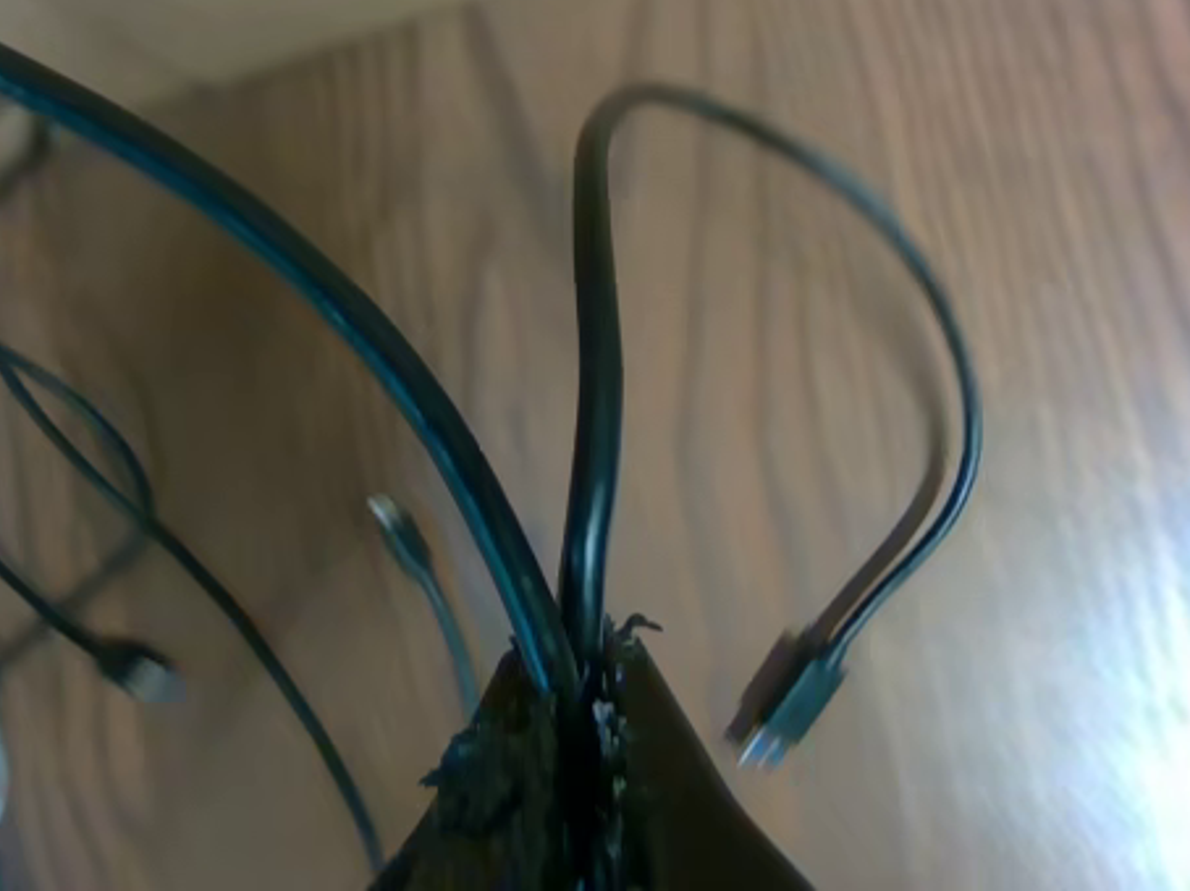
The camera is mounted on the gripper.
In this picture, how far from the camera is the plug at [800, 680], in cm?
25.7 cm
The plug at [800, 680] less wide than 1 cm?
No
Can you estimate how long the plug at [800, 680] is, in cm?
4.5 cm
